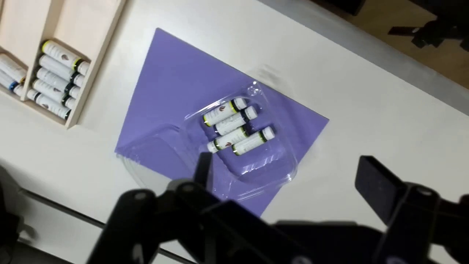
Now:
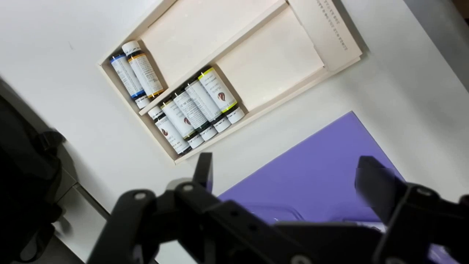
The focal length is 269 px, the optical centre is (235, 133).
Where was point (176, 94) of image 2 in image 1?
[36, 72]
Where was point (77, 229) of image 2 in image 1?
[43, 231]
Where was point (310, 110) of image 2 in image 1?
[133, 40]
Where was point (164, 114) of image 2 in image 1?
[39, 92]
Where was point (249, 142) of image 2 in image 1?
[111, 86]
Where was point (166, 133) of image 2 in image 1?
[47, 106]
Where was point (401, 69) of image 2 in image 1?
out of view
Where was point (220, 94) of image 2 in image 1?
[63, 56]
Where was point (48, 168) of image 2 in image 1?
out of view
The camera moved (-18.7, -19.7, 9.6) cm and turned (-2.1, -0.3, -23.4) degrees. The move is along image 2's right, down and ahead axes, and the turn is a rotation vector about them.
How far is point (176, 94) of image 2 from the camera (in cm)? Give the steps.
Match in image 1: (36, 72)
Lens distortion: small
Corrected for the turn = (36, 72) rotated by (2.1, 0.3, 23.4) degrees = (78, -13)
Disparity in y = -13 - 94 = -107 px
Pixels from centre = -13 - 133 = -146 px
Depth = (focal length * move down - pixels from centre * move ahead) / disparity = (269 * (-19.7) - (-146) * 9.6) / (-107) = (-5299.3 - (-1401.6)) / (-107) = -3897.7 / (-107) = 36.4 cm
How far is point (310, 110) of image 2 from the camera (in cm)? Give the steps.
Match in image 1: (133, 40)
Lens distortion: small
Corrected for the turn = (133, 40) rotated by (2.1, 0.3, 23.4) degrees = (181, -4)
Disparity in x = 181 - 310 = -129 px
Pixels from centre = 181 - 235 = -54 px
Depth = (focal length * move right - pixels from centre * move ahead) / disparity = (269 * (-18.7) - (-54) * 9.6) / (-129) = (-5030.3 - (-518.4)) / (-129) = -4511.9 / (-129) = 35.0 cm
